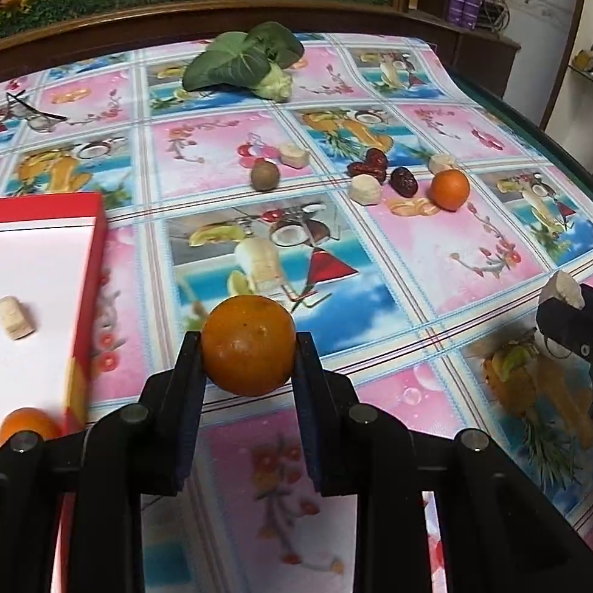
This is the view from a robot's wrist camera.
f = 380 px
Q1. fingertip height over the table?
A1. 4.8 cm.

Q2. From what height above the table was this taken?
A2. 16.5 cm.

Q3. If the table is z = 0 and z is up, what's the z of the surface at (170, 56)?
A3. 2.3 cm.

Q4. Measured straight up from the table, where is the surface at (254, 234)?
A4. 0.0 cm.

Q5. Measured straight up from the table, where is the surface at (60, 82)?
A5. 1.5 cm.

